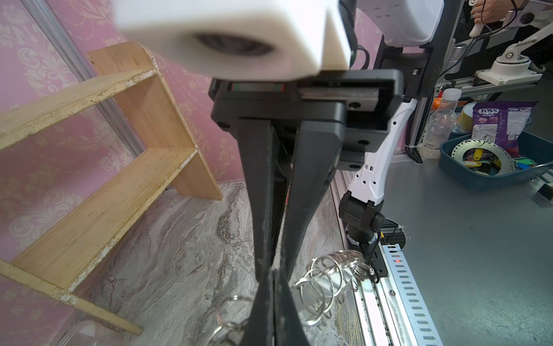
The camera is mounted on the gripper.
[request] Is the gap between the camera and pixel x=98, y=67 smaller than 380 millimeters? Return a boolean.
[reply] False
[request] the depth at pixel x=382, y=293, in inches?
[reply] Around 16.1 inches.
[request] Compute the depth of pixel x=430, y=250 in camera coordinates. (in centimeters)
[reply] Somewhere near 45.0 centimeters.
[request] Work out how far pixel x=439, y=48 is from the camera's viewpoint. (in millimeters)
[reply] Close to 287 millimeters.
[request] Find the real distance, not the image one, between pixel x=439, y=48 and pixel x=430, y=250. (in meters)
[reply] They're about 0.397 meters apart.
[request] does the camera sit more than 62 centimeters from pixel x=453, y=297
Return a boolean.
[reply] False
